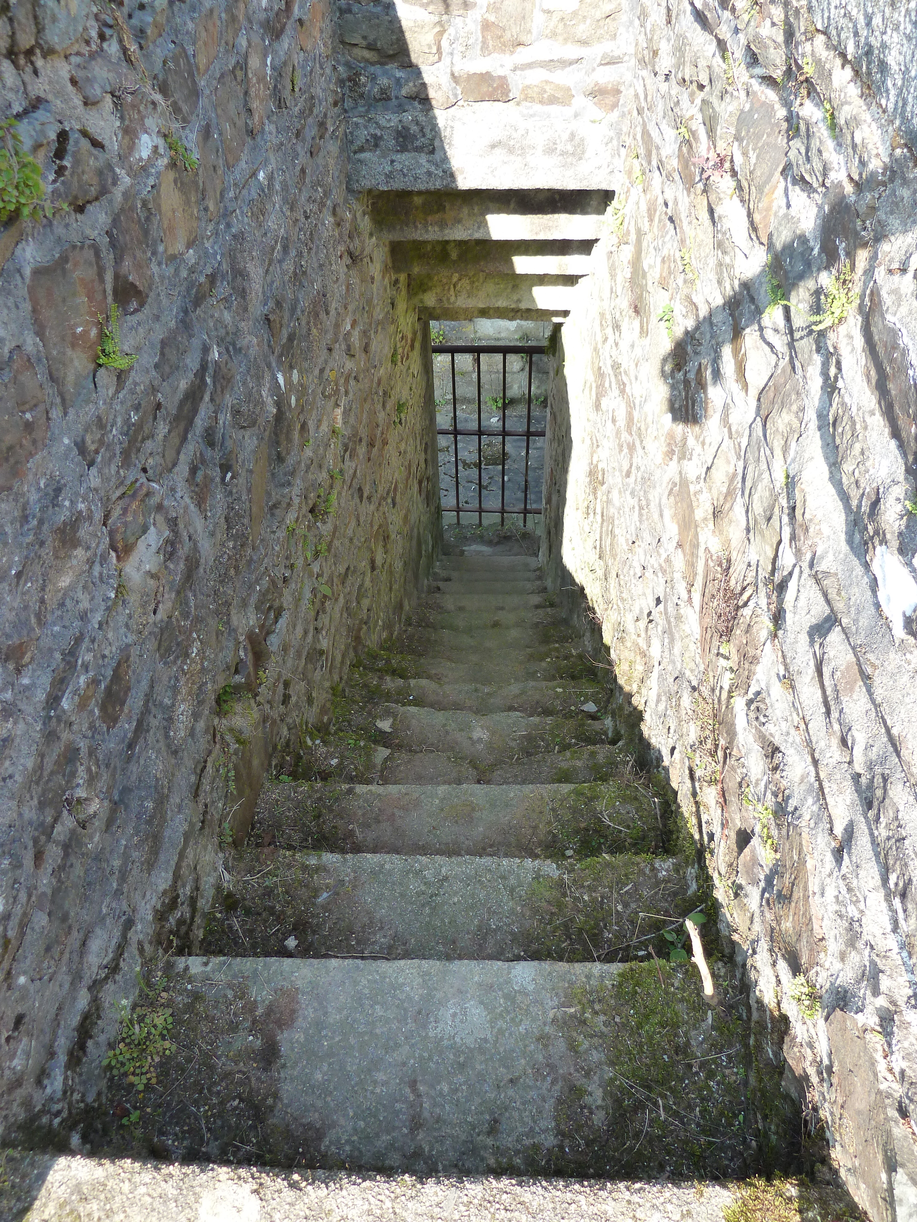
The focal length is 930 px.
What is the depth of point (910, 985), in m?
1.026
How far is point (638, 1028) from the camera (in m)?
1.459
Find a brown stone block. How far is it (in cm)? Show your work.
Pixel: (70, 316)
Edges: (68, 411), (71, 246)
Apparent size = √((71 - 68)² + (411 - 246)²) = 165 px
Actual size ≈ 21.2 cm
Depth = focal length × actual size / apparent size = 930 × 21.2 / 165 = 119.5 cm
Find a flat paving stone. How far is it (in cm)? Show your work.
Pixel: (448, 1065)
Edges: (164, 1060), (741, 1079)
Apparent size = √((741 - 164)² + (1079 - 1060)²) = 577 px
Actual size ≈ 88.4 cm
Depth = focal length × actual size / apparent size = 930 × 88.4 / 577 = 142.5 cm
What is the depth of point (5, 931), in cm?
115.0
